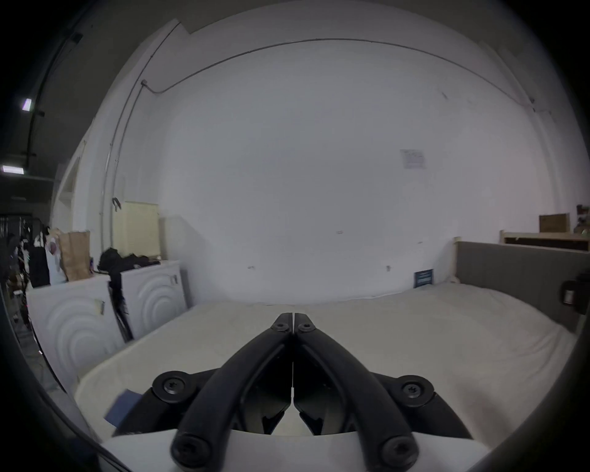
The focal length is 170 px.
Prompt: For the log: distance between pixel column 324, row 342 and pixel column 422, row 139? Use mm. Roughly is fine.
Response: 1634

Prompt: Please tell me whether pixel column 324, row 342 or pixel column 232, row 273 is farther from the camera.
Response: pixel column 232, row 273

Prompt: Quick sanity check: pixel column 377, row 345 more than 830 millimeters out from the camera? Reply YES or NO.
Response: NO.

